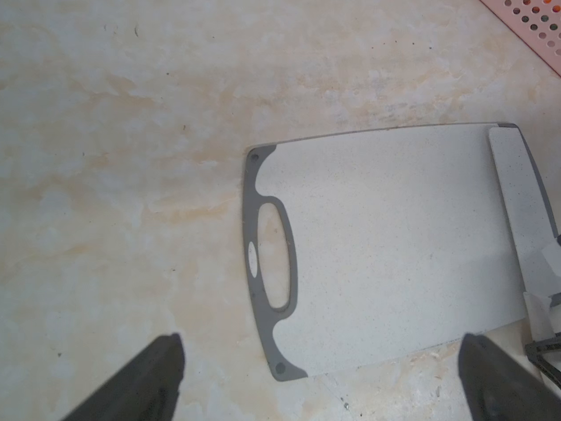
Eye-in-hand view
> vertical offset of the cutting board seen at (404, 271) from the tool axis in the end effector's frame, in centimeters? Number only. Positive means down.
12.7
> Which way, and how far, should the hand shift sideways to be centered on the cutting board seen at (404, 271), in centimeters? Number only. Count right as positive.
9.4
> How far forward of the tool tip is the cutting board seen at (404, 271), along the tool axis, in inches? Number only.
6.0
